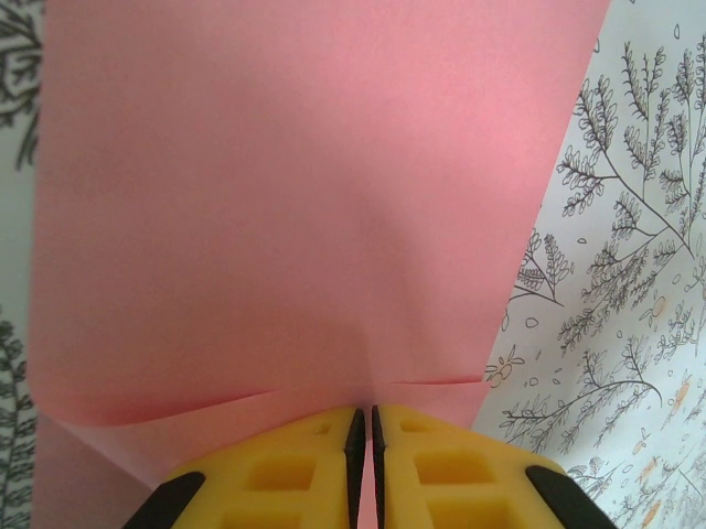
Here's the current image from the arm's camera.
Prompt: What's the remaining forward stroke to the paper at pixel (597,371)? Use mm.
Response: 55 mm

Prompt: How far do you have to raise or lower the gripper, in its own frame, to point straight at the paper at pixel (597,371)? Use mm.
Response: 32 mm down

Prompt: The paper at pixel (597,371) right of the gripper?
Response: yep

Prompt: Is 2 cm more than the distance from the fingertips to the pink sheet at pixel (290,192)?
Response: nope

